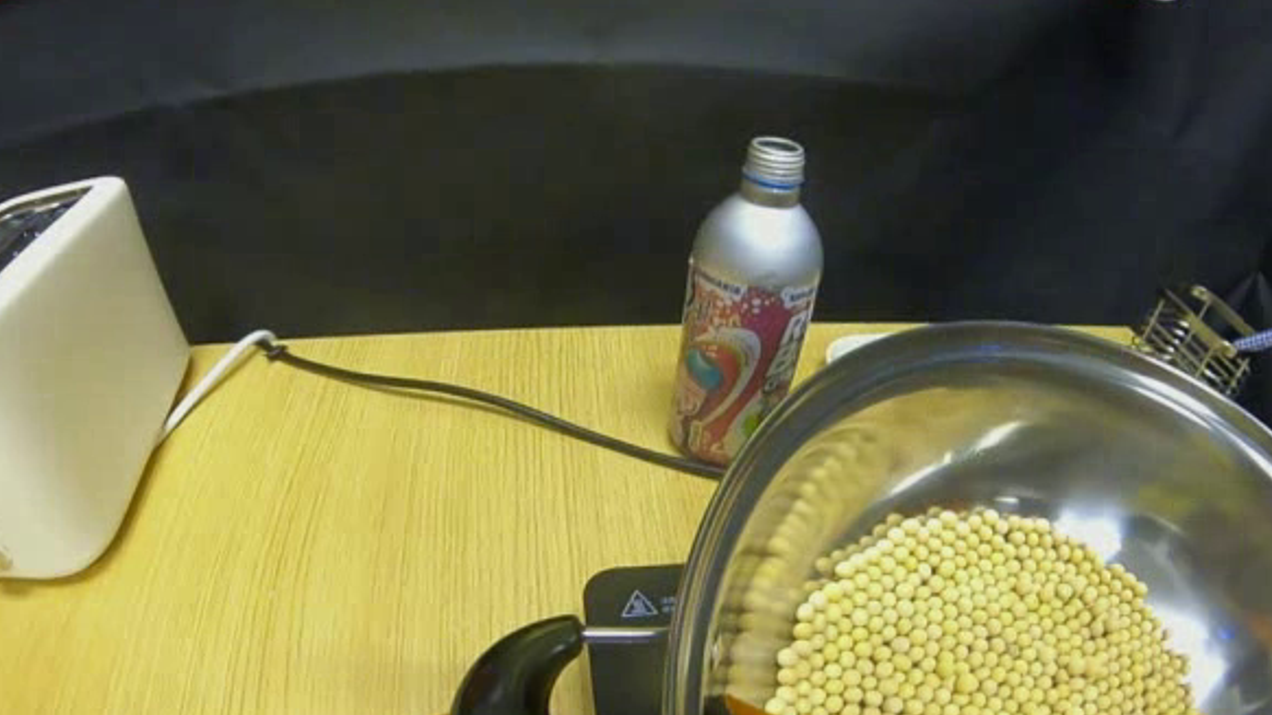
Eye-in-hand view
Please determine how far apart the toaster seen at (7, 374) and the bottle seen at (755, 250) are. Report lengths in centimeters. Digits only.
31.9

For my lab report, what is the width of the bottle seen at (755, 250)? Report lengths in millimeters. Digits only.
53

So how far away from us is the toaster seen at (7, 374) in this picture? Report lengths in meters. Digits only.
0.210

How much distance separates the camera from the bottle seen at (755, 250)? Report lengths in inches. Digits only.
10.6

